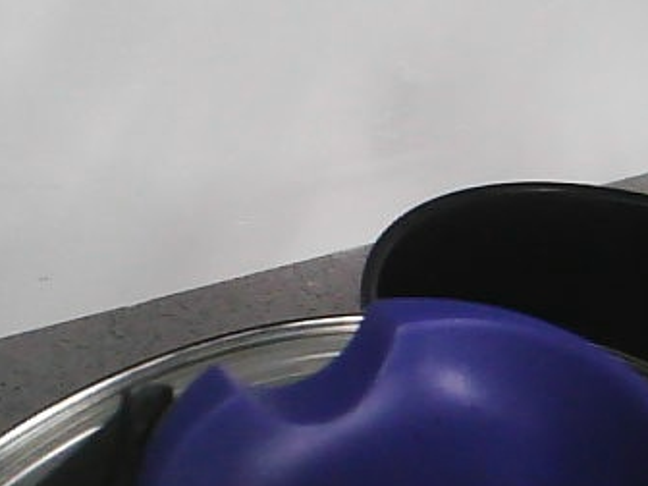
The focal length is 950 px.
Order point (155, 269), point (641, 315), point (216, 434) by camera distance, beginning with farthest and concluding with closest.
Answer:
point (155, 269) > point (641, 315) > point (216, 434)

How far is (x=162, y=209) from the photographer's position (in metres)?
0.459

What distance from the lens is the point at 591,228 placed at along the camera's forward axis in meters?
0.343

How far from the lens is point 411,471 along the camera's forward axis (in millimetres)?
88

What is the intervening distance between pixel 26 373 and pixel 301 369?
258 millimetres

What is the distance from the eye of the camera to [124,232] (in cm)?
45.4

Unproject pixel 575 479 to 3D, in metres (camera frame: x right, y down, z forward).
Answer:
(0.023, 0.022, 0.087)

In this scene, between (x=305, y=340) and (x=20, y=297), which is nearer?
(x=305, y=340)

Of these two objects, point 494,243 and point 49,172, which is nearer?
point 494,243

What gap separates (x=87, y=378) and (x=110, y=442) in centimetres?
35.5

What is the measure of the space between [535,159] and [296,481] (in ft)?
1.741

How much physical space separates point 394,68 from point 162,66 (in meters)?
0.128

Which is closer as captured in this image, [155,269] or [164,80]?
[164,80]

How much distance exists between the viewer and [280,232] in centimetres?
50.8

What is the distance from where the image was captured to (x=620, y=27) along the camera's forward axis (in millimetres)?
573

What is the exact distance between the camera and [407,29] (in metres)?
0.482

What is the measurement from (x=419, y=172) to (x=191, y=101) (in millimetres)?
158

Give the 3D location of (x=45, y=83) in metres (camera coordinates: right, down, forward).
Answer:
(-0.111, -0.064, 0.395)

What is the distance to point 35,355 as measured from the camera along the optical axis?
44.1 centimetres

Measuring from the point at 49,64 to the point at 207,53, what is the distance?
6.8cm

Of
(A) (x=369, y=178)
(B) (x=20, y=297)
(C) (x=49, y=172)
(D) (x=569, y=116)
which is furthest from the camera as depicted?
(D) (x=569, y=116)

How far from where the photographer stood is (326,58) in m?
0.463

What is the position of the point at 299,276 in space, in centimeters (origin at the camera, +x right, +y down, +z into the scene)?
(-1.2, 1.8, 50.9)
